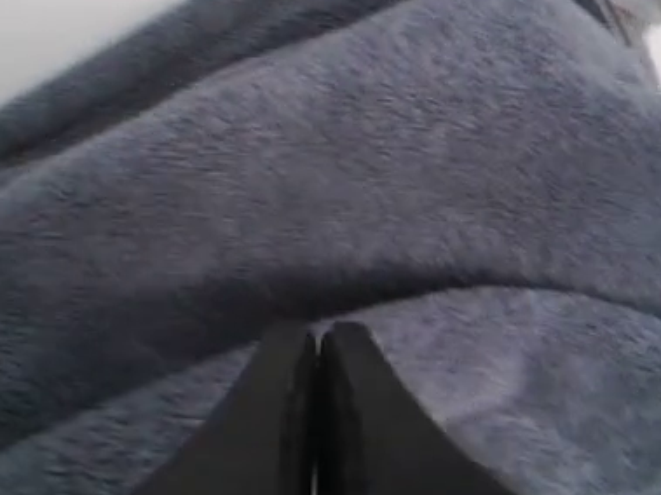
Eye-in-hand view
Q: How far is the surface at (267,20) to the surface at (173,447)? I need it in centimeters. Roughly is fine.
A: 16 centimeters.
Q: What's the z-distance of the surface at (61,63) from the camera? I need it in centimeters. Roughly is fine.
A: 28 centimeters.
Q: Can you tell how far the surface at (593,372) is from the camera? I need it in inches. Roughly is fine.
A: 9 inches.
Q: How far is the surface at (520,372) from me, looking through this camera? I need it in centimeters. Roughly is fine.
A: 22 centimeters.
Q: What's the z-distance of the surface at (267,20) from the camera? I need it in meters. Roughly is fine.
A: 0.28 meters.
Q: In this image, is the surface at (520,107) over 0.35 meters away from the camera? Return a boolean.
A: False
